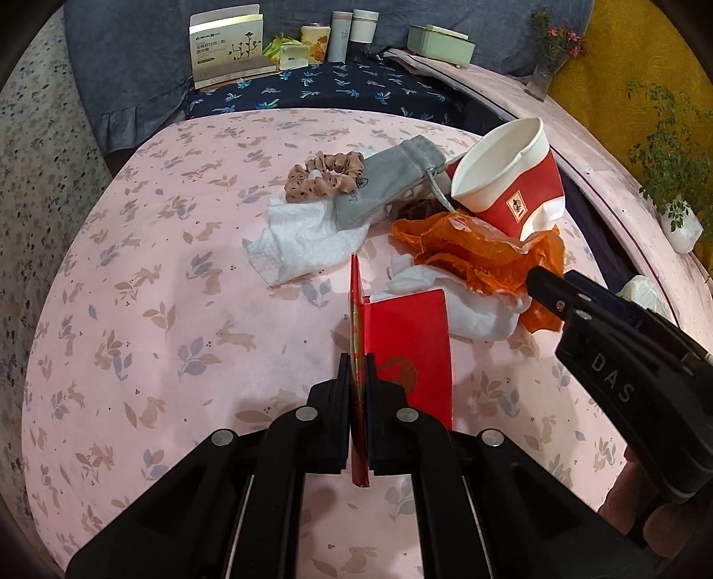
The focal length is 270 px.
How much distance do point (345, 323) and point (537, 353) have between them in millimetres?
165

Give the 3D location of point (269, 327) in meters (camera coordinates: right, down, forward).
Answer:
(-0.059, 0.026, 0.177)

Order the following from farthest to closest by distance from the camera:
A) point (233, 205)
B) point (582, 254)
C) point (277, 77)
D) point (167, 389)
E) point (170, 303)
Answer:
point (277, 77)
point (582, 254)
point (233, 205)
point (170, 303)
point (167, 389)

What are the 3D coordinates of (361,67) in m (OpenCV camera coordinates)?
(0.013, -0.693, 0.650)

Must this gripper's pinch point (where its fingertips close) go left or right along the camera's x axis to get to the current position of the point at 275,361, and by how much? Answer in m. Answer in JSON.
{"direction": "left", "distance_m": 0.053}

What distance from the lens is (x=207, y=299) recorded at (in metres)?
0.181

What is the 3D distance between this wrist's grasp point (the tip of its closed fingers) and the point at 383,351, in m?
0.015

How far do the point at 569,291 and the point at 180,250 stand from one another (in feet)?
0.904

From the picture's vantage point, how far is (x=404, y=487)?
13.5cm

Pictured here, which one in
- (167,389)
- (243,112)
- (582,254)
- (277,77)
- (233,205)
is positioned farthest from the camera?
(277,77)

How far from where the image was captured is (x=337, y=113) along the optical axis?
353mm

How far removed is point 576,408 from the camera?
16.8 centimetres

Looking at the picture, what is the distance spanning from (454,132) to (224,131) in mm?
354

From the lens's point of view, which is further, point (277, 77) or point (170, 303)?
point (277, 77)

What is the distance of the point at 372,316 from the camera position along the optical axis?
0.489 ft

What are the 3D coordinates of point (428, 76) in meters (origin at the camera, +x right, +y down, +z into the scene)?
(0.216, -0.645, 0.626)

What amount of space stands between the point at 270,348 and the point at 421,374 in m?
0.100

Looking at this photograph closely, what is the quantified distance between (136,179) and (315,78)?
50.8 cm

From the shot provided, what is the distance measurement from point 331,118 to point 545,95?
3.441 ft

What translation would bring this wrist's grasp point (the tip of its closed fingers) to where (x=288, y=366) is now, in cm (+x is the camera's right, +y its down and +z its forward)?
(-4.4, 1.4, 3.6)

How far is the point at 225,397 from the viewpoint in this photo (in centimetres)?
14.9

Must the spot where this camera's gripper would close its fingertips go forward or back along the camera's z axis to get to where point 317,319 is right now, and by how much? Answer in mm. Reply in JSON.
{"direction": "forward", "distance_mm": 55}

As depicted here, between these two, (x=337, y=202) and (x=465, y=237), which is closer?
(x=465, y=237)

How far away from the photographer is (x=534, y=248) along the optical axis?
0.440 feet

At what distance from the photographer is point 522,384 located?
0.581 feet

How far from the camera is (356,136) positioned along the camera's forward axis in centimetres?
31.4

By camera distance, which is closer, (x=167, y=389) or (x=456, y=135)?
(x=167, y=389)
